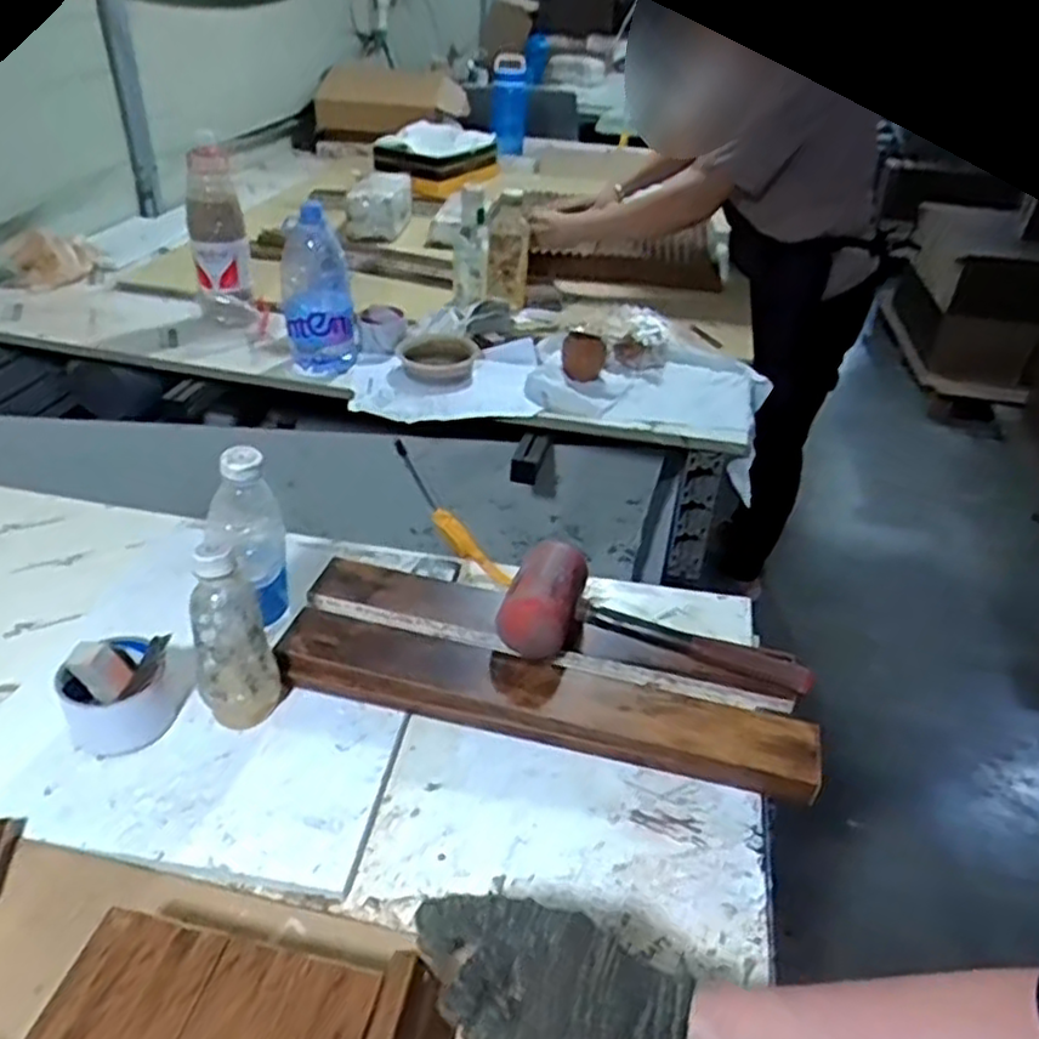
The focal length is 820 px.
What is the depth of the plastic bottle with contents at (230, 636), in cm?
66.6
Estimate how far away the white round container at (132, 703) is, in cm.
67.4
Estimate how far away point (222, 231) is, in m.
1.287
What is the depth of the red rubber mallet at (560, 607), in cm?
75.5
